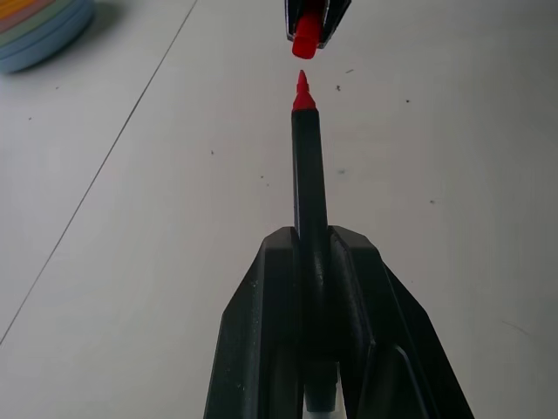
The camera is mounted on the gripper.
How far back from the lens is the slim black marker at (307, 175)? 99 millimeters
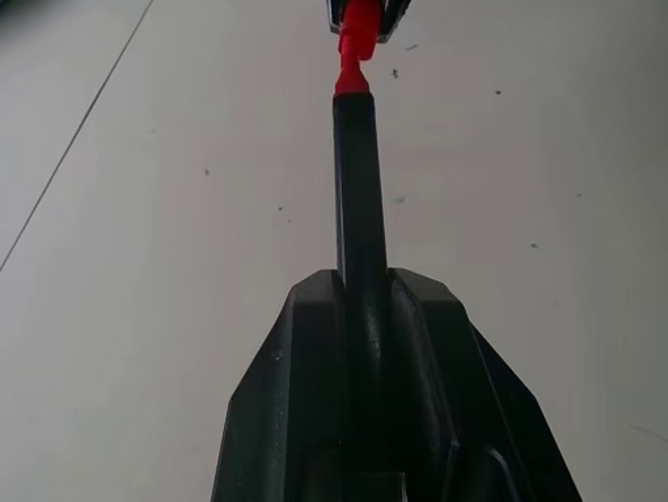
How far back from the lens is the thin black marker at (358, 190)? 98 millimeters
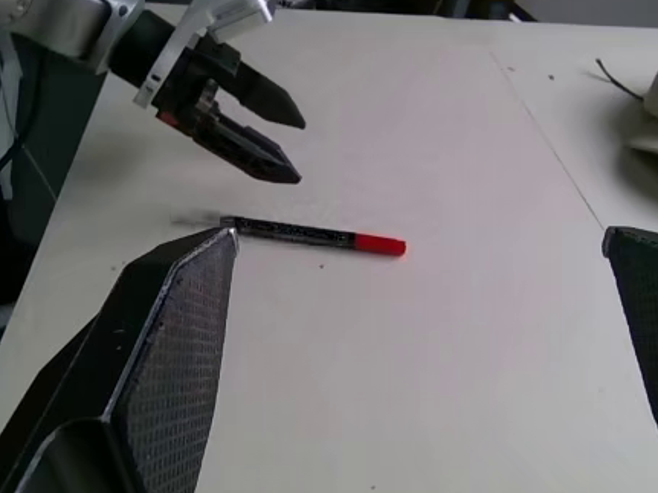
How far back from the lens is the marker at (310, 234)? 393 millimeters
